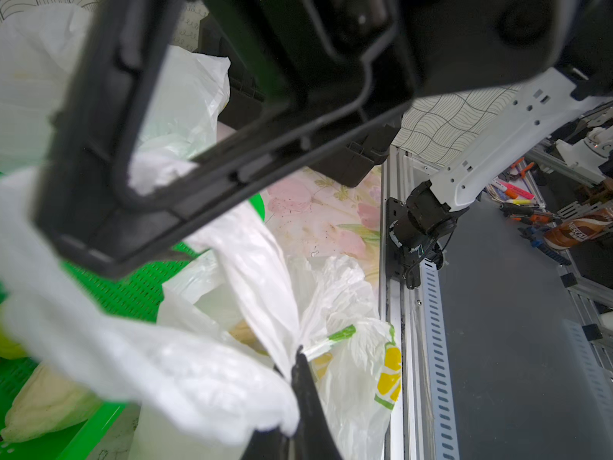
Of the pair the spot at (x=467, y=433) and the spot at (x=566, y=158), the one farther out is the spot at (x=566, y=158).
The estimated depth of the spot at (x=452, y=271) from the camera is fifty-eight centimetres.
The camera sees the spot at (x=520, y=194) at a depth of eighty-four centimetres.
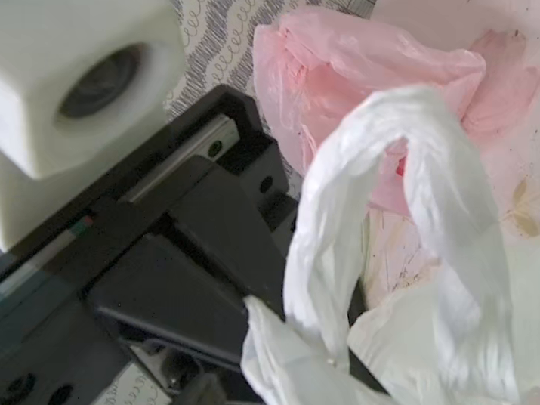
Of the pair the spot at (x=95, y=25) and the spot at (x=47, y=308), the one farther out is the spot at (x=47, y=308).
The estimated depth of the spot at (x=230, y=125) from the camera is eighteen centimetres.
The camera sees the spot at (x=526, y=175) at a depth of forty-two centimetres.
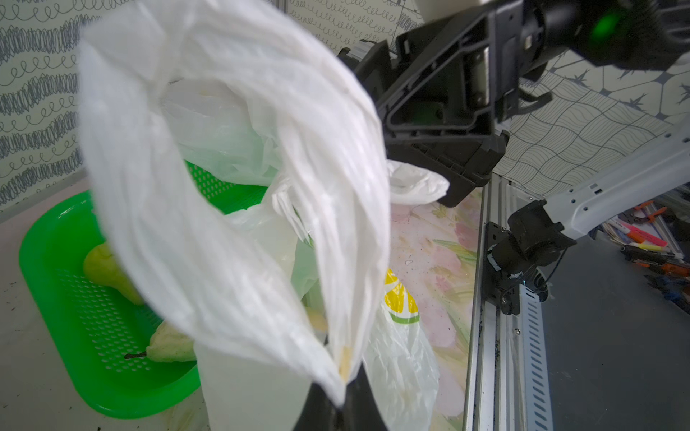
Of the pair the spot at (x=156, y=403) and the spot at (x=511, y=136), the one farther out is the spot at (x=511, y=136).
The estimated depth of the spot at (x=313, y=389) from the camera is seven centimetres.
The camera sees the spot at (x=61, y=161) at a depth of forty-one centimetres.
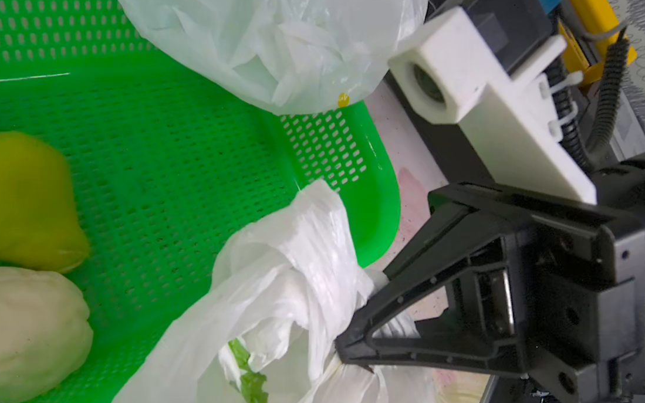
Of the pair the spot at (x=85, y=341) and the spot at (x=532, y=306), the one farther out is the spot at (x=85, y=341).
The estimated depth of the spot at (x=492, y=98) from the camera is fourteen centimetres.
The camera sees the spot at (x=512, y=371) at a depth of sixteen centimetres.
